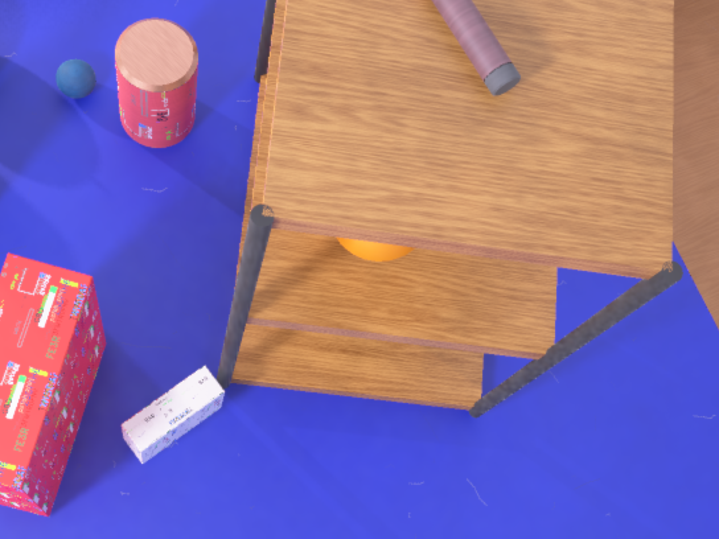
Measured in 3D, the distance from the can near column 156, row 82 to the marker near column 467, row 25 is 37.4 centimetres.
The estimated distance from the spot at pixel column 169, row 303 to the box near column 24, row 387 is 24.6 centimetres.
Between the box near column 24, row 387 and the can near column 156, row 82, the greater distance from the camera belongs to the can.
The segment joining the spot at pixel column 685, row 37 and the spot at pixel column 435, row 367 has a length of 122.8 centimetres.
